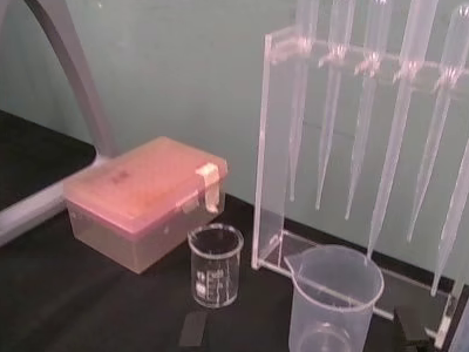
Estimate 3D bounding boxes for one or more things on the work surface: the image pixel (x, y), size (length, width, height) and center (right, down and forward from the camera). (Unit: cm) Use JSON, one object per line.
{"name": "clear plastic beaker", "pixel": [216, 248], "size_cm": [3.8, 3.7, 4.9], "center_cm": [-1.3, 6.7, 34.5]}

